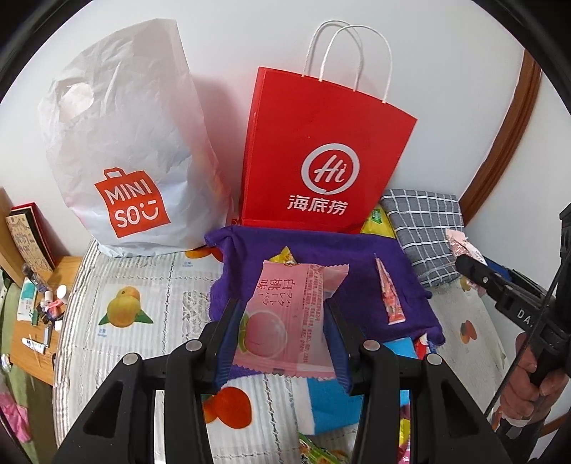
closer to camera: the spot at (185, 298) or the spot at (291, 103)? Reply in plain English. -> the spot at (291, 103)
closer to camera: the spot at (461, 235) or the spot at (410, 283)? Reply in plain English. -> the spot at (461, 235)
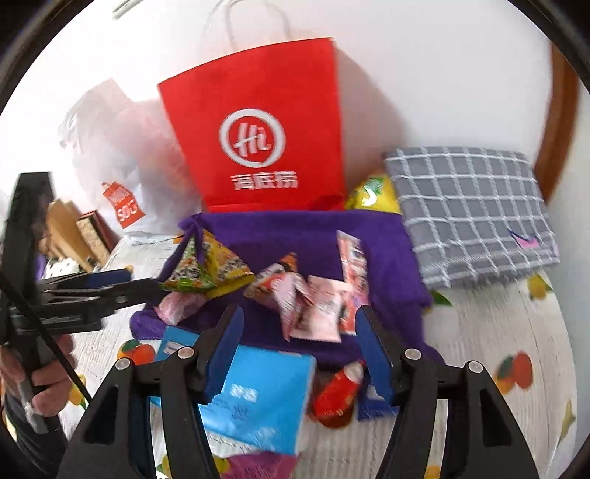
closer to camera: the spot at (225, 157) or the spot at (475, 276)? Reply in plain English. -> the spot at (475, 276)
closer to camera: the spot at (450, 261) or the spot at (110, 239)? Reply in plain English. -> the spot at (450, 261)
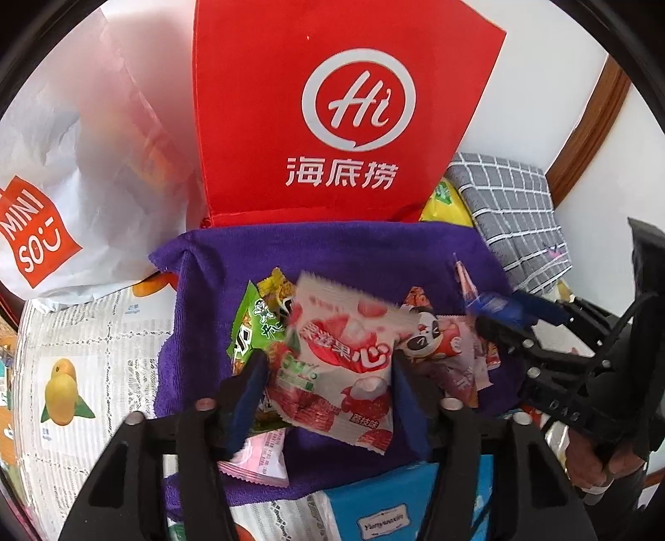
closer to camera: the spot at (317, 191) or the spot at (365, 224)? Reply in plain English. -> the spot at (317, 191)
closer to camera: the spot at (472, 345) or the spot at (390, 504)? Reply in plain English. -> the spot at (390, 504)
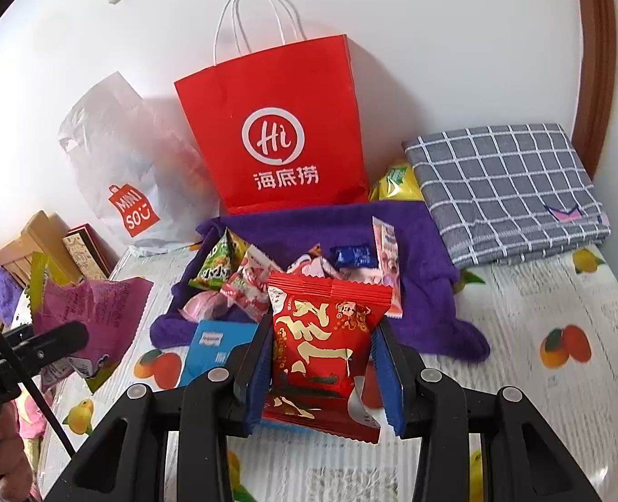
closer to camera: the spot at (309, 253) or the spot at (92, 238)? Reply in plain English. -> the spot at (309, 253)
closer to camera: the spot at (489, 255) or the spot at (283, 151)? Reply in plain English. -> the spot at (489, 255)
